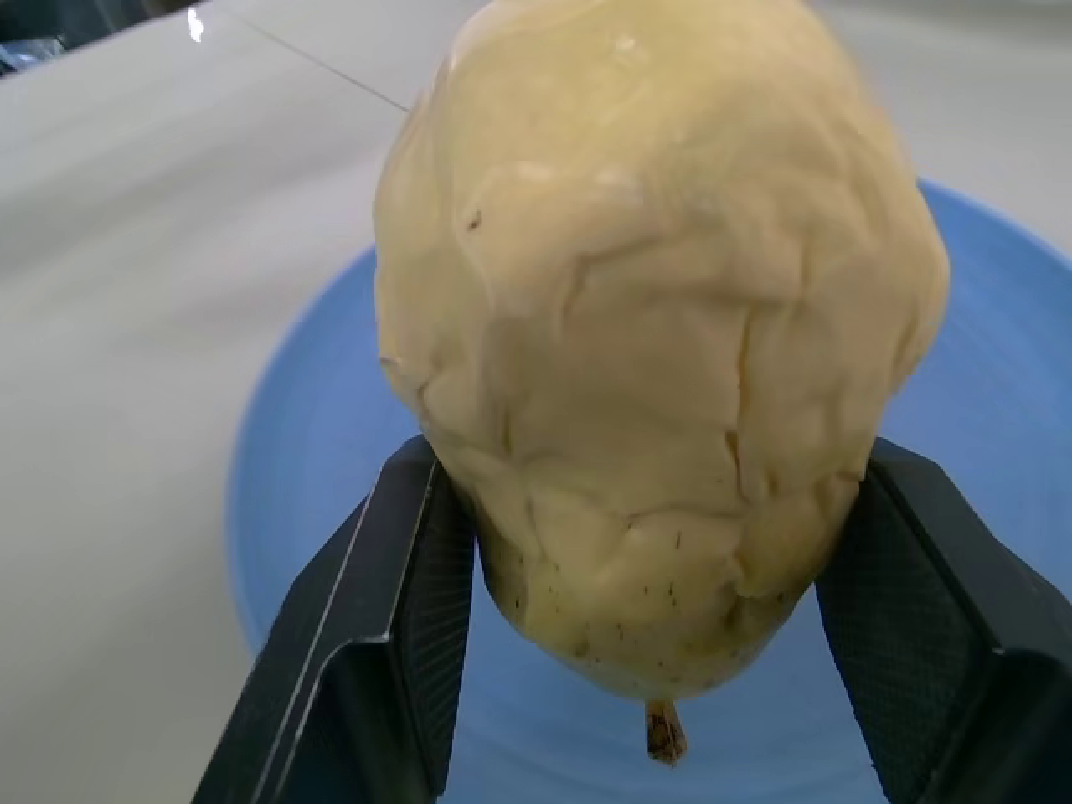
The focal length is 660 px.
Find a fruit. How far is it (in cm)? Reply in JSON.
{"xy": [657, 352], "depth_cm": 5.6}
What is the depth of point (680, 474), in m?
0.061
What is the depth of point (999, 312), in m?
0.179
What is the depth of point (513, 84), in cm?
6.1
